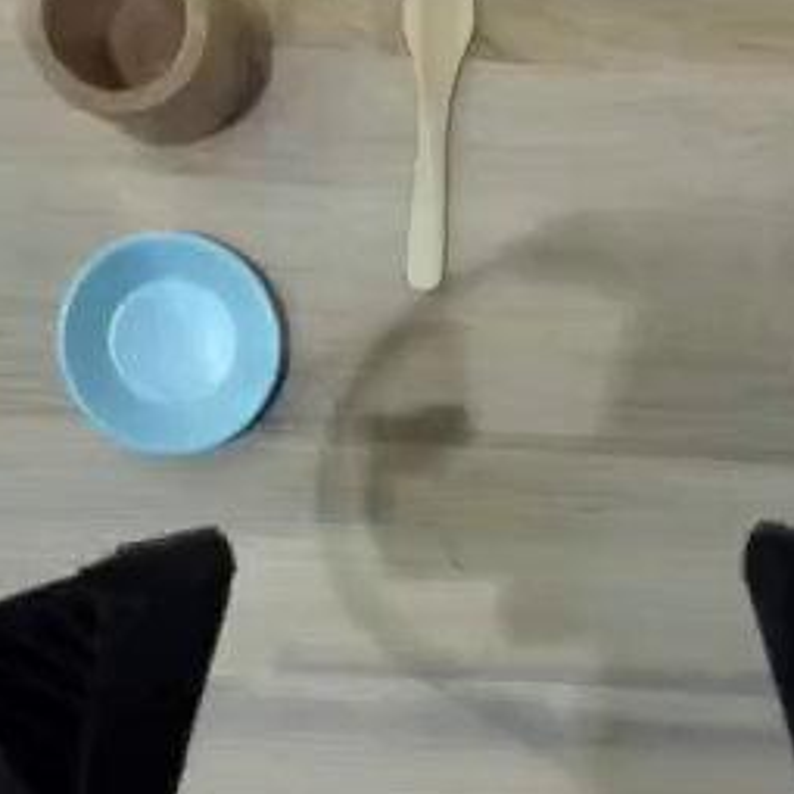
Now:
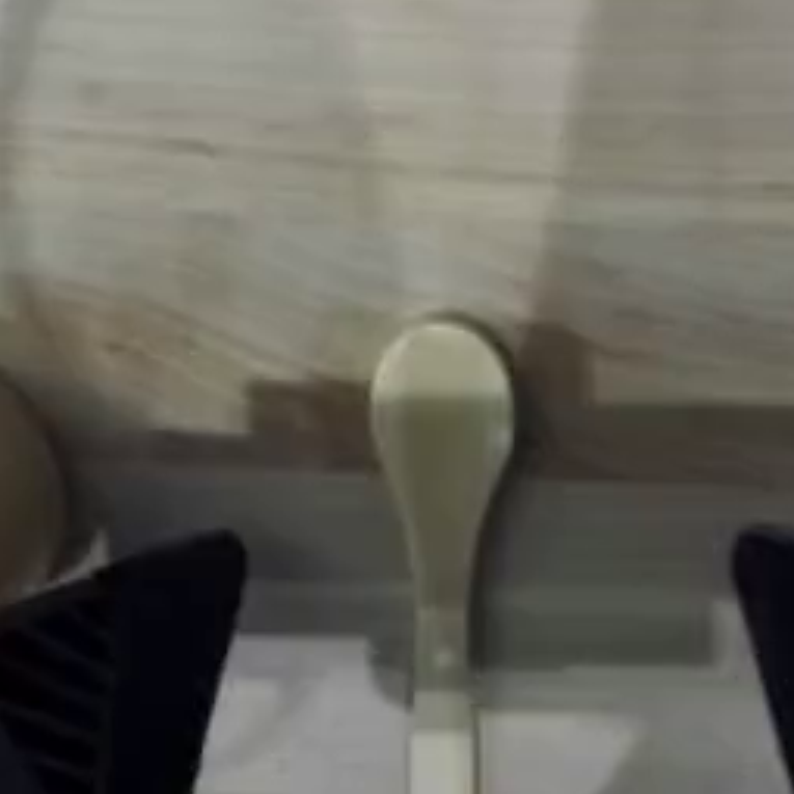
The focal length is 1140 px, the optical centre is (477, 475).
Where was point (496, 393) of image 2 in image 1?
[467, 0]
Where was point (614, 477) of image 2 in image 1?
[522, 60]
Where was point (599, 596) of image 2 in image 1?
[514, 131]
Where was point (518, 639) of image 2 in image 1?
[470, 159]
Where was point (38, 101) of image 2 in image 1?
out of view
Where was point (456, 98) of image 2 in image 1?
out of view
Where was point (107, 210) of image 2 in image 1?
out of view
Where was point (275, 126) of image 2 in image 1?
out of view
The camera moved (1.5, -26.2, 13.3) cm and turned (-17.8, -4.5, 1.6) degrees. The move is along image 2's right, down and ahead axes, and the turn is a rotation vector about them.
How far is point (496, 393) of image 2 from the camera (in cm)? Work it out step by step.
Match in image 1: (467, 0)
Lens distortion: small
Corrected for the turn = (467, 0) rotated by (17.8, 4.5, -1.6) degrees = (543, -499)
Parallax in y = -499 − 393 = -892 px
Pixels from centre = -499 − 475 = -974 px
Depth = (focal length × move down − pixels from centre × move ahead) / parallax = (1140 × (-26.2) − (-974) × 13.3) / (-892) = (-29868 − (-12954.2)) / (-892) = -16913.8 / (-892) = 19.0 cm
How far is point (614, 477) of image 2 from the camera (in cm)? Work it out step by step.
Match in image 1: (522, 60)
Lens distortion: small
Corrected for the turn = (522, 60) rotated by (17.8, 4.5, -1.6) degrees = (611, -417)
Parallax in y = -417 − 477 = -894 px
Pixels from centre = -417 − 475 = -892 px
Depth = (focal length × move down − pixels from centre × move ahead) / parallax = (1140 × (-26.2) − (-892) × 13.3) / (-894) = (-29868 − (-11863.6)) / (-894) = -18004.4 / (-894) = 20.1 cm
